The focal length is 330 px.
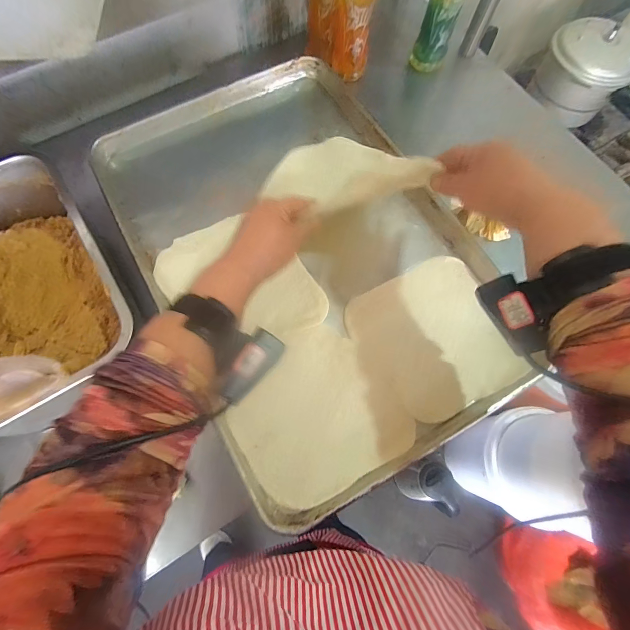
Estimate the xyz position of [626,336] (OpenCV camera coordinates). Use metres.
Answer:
(0.203, 0.015, 0.222)

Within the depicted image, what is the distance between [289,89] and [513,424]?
3.218 feet

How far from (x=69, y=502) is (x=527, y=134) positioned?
895 millimetres

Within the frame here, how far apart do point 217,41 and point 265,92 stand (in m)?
0.296

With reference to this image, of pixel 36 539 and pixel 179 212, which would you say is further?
pixel 179 212

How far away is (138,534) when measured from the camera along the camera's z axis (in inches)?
8.27

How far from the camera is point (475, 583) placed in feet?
2.967

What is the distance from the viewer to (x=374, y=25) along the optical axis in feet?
2.778

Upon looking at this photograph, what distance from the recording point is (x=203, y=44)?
726 millimetres

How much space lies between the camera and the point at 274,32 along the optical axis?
2.579ft

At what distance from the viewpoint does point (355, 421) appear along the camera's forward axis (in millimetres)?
391

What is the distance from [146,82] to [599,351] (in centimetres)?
89.9

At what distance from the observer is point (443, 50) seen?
71.7 centimetres

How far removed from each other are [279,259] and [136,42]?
629 mm

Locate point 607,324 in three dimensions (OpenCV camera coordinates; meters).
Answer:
(0.195, 0.007, 0.228)

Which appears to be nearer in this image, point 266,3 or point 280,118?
point 280,118

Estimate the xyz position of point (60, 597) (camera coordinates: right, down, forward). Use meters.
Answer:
(-0.129, 0.143, 0.158)

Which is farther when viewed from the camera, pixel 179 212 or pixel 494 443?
pixel 494 443

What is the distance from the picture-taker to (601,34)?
42.09 inches

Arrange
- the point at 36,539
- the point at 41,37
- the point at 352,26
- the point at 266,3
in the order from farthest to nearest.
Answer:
the point at 266,3 > the point at 352,26 > the point at 41,37 > the point at 36,539

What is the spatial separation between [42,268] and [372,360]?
1.667 feet

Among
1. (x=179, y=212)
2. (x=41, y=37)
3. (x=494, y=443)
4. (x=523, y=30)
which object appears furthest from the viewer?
(x=523, y=30)

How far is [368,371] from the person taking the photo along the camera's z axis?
412 mm
